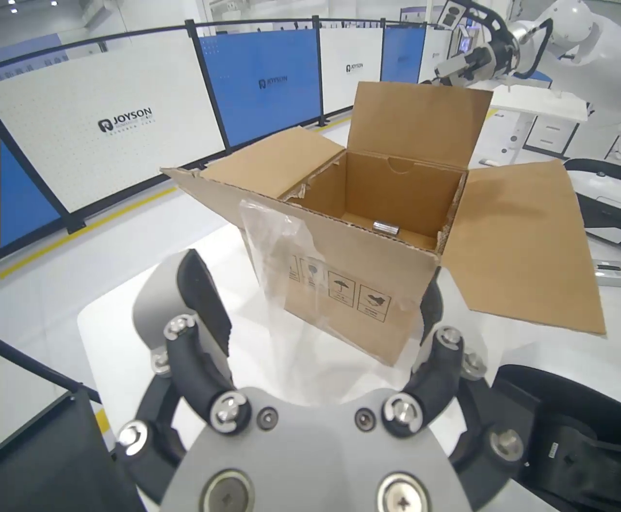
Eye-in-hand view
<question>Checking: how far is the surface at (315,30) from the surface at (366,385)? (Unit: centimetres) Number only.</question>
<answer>348.8</answer>
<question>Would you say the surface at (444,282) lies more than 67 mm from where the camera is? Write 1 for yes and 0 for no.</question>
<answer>1</answer>
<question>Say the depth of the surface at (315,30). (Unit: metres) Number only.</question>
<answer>2.480</answer>
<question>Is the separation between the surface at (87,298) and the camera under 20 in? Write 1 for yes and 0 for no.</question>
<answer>0</answer>
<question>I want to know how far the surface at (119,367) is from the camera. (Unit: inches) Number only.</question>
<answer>13.2</answer>
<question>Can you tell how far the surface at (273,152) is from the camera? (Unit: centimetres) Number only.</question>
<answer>42.1</answer>
